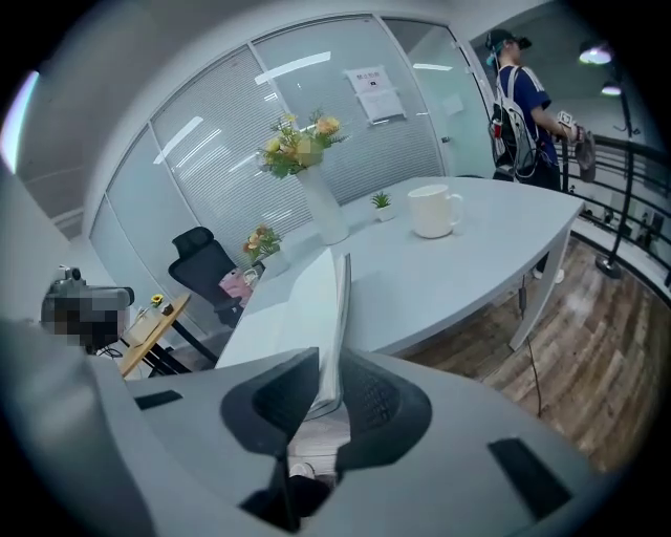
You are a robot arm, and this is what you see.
1. How much distance separates the camera from point (284,214)? Use m. Answer in a sentence.
The depth of point (284,214) is 1.185 m.
2. distance from camera to point (274,325)? Use m. Answer in a sentence.
Measured from the camera, point (274,325) is 0.266 m away.
3. How far does point (406,296) lie from the point of view of this shot? Use m. Answer in a sentence.
Point (406,296) sits 0.208 m from the camera.
4. the depth at point (342,234)? Use m. Answer in a sentence.
Point (342,234) is at a depth of 0.478 m.
5. What is the depth value of point (209,342)? Use m. Answer in a sentence.
In camera coordinates, point (209,342) has a depth of 1.683 m.
